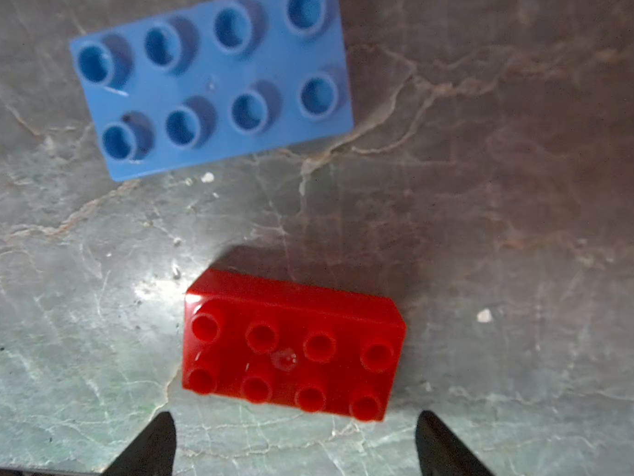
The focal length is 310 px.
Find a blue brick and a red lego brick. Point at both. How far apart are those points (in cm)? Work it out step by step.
Blue brick: at (213, 81), depth: about 7.4 cm
Red lego brick: at (281, 343), depth: about 9.1 cm
Offset across the image: about 6.4 cm
Depth offset = 9.1 - 7.4 = 1.7 cm
Total distance = sqrt(offset across the image^2 + depth offset^2) = sqrt(6.4^2 + 1.7^2) = 6.6 cm
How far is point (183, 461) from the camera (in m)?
0.129
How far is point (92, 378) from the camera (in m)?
0.121
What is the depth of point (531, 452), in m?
0.119
